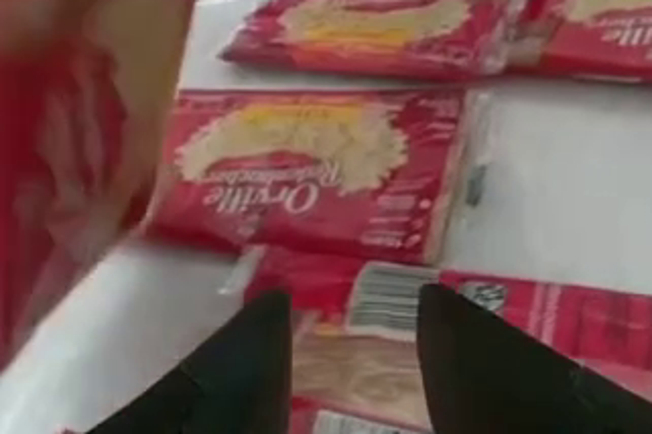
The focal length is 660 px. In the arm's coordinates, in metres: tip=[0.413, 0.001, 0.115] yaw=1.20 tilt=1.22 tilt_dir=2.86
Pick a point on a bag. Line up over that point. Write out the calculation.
Bag: at (569, 319)
Where the gripper would land: below the picture
Error right in the picture: about 0.057 m
Error up in the picture: about 0.068 m
Picture right, in the arm's axes = (cos(yaw), sin(yaw)) = (cos(1.20), sin(1.20)) = (0.362, 0.932)
Picture up, in the arm's axes = (-sin(yaw), cos(yaw)) = (-0.932, 0.362)
Move = error right * picture right + error up * picture up = 0.057 * (0.362, 0.932) + 0.068 * (-0.932, 0.362) = (-0.043, 0.078) m
Target = tip + move = (0.413, 0.001) + (-0.043, 0.078) = (0.370, 0.079) m
Length of the move = sqrt((-0.043)^2 + 0.078^2) = 0.089 m
Already lined up (within 0.02 m)? 0.089 >= 0.02, so no
